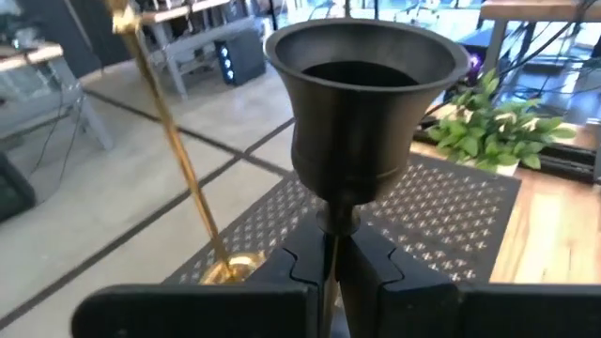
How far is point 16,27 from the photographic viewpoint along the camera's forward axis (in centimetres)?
214.6

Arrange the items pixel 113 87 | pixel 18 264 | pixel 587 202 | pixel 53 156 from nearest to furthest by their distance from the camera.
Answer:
pixel 587 202 → pixel 18 264 → pixel 53 156 → pixel 113 87

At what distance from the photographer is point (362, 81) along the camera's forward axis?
8.7 centimetres

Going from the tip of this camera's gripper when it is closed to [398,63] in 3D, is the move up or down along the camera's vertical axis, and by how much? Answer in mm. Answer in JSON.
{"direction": "up", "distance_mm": 48}

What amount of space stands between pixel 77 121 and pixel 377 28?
3.07 metres

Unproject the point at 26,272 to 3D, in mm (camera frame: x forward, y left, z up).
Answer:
(1497, 1371, -500)

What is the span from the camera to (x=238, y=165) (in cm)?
199.0

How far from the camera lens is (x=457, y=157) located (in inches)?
16.79

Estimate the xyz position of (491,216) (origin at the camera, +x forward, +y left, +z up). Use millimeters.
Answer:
(275, -172, -40)

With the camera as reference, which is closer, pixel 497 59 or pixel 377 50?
pixel 377 50

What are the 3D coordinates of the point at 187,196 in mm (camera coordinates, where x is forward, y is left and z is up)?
(1794, 681, -145)

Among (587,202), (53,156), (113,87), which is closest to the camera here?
(587,202)

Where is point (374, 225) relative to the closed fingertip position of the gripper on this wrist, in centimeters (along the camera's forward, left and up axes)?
(17.5, -5.7, -3.1)

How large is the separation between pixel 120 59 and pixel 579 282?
185.85 inches

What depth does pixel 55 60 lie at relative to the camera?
2.07 m

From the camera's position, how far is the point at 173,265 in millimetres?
1402

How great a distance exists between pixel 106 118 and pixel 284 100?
1730 millimetres

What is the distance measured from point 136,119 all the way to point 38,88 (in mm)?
730

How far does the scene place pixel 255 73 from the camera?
3351 mm

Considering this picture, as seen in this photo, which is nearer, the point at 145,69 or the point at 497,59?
the point at 145,69

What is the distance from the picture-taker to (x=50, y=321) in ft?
4.16

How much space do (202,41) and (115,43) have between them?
1612mm

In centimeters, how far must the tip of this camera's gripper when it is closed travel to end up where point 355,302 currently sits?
3.7

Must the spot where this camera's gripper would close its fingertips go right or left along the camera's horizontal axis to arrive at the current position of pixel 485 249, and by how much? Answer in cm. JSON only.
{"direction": "right", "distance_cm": 14.1}

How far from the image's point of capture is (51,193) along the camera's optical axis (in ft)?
6.60

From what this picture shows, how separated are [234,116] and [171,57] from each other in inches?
35.43
